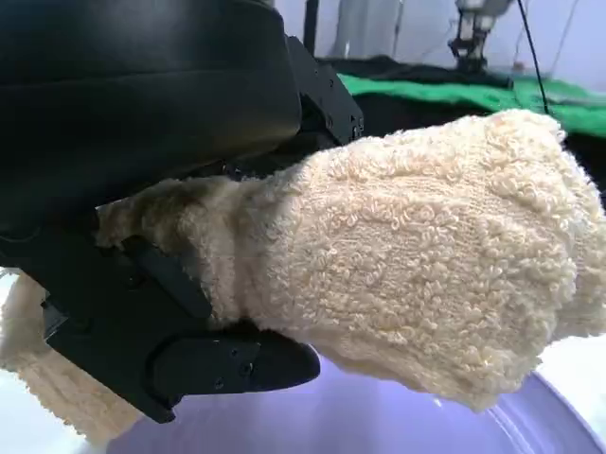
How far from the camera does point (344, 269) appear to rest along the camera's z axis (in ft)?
0.279

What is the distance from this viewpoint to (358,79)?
0.784m

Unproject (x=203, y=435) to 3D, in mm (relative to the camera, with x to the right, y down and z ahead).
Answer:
(-49, 97, 171)

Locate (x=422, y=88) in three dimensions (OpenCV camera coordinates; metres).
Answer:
(0.237, -0.291, 0.769)

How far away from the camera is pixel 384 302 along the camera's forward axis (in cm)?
8.4

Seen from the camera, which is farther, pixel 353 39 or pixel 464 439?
pixel 353 39

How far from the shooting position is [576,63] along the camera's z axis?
153.1cm

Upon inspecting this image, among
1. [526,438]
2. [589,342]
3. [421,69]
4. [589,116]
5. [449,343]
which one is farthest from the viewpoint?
[421,69]

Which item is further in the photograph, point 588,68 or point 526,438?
point 588,68

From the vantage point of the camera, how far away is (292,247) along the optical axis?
0.088 m

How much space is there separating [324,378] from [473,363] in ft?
0.453

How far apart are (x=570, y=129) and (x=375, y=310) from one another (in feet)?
2.470

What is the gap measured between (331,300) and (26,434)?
179 millimetres

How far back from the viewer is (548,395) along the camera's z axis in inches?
7.09

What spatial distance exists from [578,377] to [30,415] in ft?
0.970

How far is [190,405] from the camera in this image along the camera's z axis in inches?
7.25

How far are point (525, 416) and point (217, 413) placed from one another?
0.499 feet

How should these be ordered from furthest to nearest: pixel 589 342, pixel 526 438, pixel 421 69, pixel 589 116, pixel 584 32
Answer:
1. pixel 584 32
2. pixel 421 69
3. pixel 589 116
4. pixel 589 342
5. pixel 526 438

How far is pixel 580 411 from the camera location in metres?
0.195

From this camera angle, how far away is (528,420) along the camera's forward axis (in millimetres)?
180

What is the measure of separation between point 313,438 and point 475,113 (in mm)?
689

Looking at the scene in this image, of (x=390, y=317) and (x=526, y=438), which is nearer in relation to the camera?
(x=390, y=317)

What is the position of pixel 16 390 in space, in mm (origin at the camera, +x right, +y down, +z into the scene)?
(-152, 85, 193)
